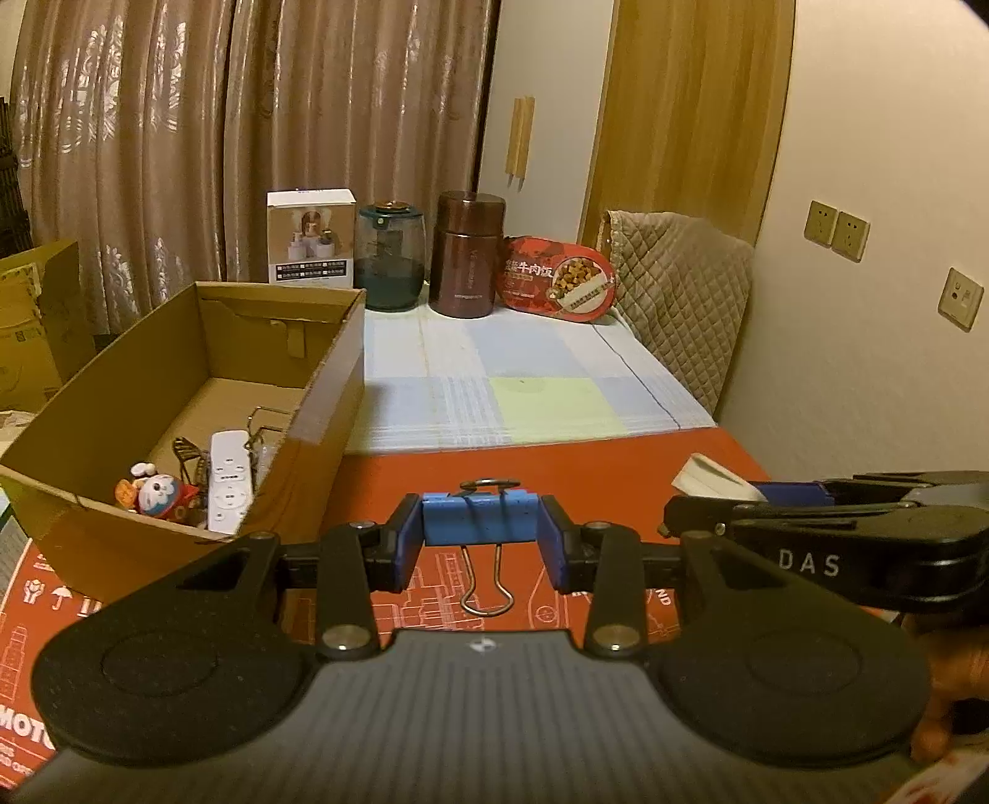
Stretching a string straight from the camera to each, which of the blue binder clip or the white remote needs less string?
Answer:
The blue binder clip
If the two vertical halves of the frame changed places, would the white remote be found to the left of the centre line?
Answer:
No
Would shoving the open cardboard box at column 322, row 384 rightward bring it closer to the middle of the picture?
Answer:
Yes
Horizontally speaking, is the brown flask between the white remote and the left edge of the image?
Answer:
No
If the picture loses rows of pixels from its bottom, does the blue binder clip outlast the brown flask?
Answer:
No
